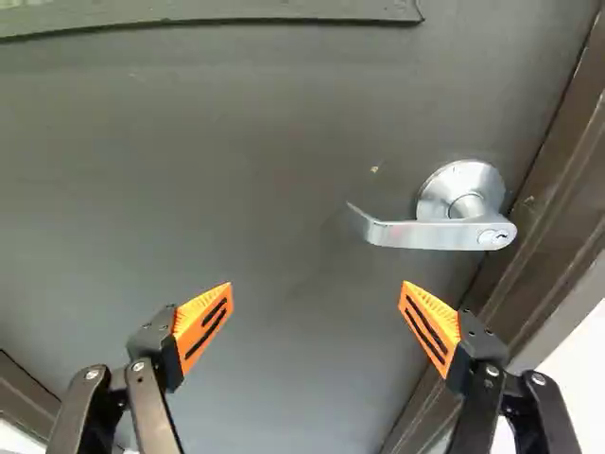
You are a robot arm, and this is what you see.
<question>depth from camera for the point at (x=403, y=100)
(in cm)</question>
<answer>Looking through the camera, the point at (x=403, y=100) is about 19.7 centimeters away.</answer>
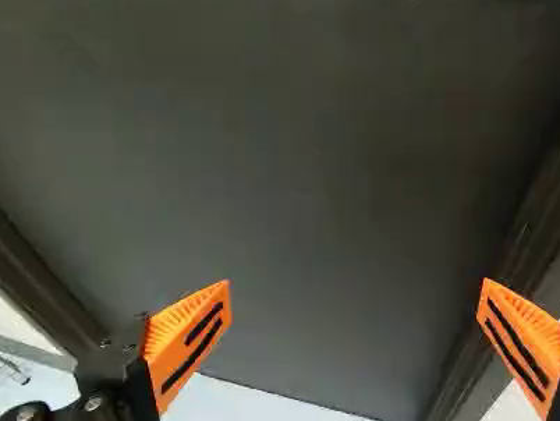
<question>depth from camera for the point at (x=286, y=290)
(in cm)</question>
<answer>Looking through the camera, the point at (x=286, y=290) is about 59.2 centimeters away.</answer>
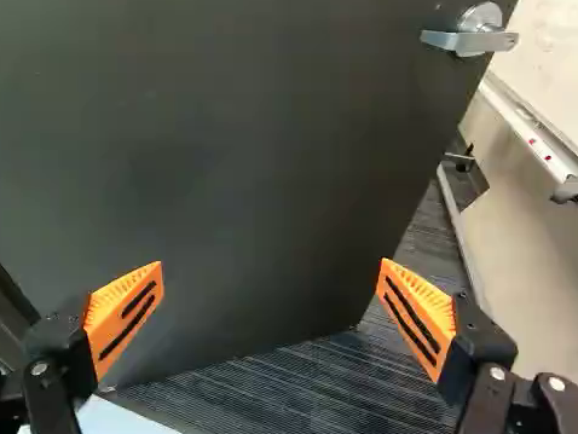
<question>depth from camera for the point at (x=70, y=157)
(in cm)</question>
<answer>Looking through the camera, the point at (x=70, y=157) is about 39.4 centimeters away.</answer>
